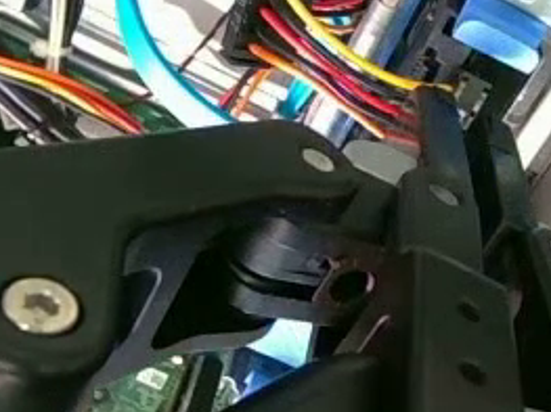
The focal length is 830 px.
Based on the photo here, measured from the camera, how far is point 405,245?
0.105 metres

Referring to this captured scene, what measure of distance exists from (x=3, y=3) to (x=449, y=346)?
286 millimetres

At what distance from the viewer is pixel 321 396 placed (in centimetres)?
8.2

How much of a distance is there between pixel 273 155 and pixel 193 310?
2.3 centimetres

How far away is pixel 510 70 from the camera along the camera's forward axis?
159mm

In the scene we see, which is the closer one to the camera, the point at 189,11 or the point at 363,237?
the point at 363,237

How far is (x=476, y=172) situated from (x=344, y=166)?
4.2 cm

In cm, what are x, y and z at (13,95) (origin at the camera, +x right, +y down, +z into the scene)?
(-7.8, -3.4, 26.5)

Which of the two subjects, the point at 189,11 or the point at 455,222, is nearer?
the point at 455,222

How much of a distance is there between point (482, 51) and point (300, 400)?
0.303 ft

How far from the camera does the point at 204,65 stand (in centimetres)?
33.6

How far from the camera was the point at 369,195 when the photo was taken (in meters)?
0.118

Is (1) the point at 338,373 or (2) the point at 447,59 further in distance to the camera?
(2) the point at 447,59

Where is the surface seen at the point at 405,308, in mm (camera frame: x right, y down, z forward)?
(14, 11, 91)

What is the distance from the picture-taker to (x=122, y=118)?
0.866ft

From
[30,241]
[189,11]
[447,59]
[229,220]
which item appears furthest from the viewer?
[189,11]

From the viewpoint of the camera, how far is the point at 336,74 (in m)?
0.172

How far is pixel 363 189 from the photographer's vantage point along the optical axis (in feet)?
0.384

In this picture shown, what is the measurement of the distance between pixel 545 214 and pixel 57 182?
25.4 centimetres

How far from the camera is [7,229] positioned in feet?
0.263

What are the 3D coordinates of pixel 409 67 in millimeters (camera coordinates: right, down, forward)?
(28, -28, 168)

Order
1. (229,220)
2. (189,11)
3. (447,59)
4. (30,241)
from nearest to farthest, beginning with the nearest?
(30,241) → (229,220) → (447,59) → (189,11)
